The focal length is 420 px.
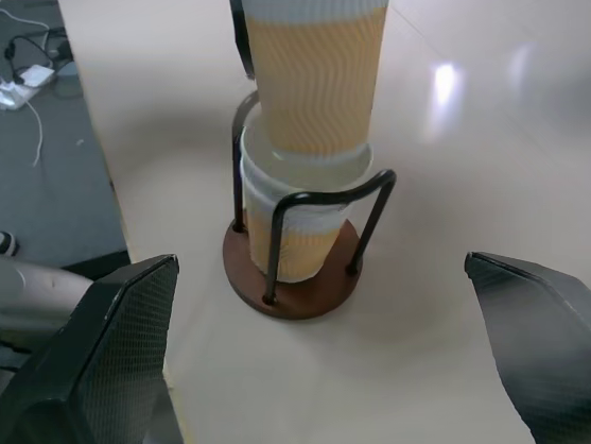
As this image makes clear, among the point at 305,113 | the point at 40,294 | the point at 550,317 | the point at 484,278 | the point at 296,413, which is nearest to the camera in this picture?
the point at 550,317

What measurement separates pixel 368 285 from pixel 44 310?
0.35 m

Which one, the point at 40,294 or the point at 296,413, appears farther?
the point at 40,294

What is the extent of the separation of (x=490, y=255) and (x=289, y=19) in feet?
0.33

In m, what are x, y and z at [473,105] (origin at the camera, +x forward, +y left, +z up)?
(0.436, -0.184, 0.120)

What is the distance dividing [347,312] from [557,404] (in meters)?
0.22

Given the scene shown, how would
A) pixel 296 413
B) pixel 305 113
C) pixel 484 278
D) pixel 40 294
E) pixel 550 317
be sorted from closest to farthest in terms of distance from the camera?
1. pixel 550 317
2. pixel 484 278
3. pixel 305 113
4. pixel 296 413
5. pixel 40 294

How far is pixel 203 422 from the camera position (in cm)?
24.4

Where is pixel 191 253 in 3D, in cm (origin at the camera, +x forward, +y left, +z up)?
(30.7, 7.7, -2.3)

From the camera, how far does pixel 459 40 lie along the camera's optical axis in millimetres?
506

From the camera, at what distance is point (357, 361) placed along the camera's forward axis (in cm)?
27.3

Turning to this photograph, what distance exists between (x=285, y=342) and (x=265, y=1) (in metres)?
0.20

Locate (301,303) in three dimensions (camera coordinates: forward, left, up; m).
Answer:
(0.287, -0.004, -0.056)

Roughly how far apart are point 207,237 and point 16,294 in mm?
243

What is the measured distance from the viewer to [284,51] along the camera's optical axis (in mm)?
152

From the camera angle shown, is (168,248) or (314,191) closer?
(314,191)

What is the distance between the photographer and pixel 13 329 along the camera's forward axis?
40.4cm

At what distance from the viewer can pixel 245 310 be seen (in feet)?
0.94

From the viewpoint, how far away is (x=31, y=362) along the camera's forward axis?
0.06 metres

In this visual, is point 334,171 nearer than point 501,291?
No

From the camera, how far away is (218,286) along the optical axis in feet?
0.97

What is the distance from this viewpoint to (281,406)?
253mm

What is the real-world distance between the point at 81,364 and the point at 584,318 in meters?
0.08
